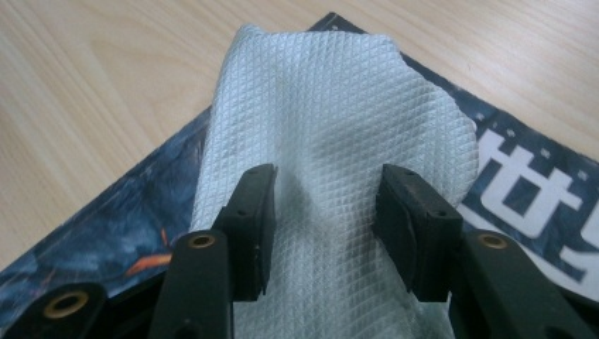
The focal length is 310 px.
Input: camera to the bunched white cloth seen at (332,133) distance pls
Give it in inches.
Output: Around 3.8 in.
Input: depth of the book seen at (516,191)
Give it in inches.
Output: The depth is 4.8 in.
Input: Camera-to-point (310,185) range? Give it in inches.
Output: 3.7 in, roughly.
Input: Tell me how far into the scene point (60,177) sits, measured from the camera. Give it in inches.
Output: I'd say 5.1 in.
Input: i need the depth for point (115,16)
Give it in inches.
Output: Around 6.9 in.
